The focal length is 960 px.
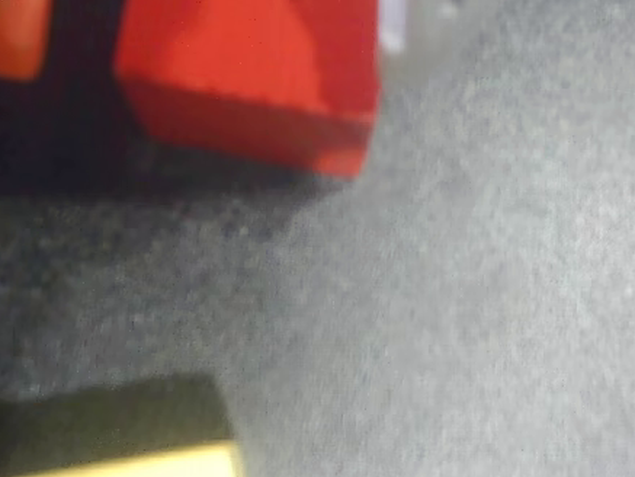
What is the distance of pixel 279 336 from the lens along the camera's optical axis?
0.089 metres

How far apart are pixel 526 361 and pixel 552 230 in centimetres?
1.3

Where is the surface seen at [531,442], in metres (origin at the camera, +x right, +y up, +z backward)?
(0.020, -0.019, -0.088)

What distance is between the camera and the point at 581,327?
0.089m

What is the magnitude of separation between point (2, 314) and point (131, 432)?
1.6 centimetres

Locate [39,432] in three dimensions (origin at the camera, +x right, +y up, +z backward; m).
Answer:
(-0.025, -0.018, -0.087)

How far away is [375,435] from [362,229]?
19mm

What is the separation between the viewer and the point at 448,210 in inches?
3.55

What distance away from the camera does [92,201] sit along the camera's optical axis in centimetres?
9.0

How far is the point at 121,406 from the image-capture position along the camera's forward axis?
8.8 cm

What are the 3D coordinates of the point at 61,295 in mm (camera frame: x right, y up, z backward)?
(-24, -5, -89)

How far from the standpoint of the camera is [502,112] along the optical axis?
9.2 centimetres

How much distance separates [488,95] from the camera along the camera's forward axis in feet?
0.301

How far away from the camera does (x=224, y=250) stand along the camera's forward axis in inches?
3.53

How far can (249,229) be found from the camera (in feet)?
0.295
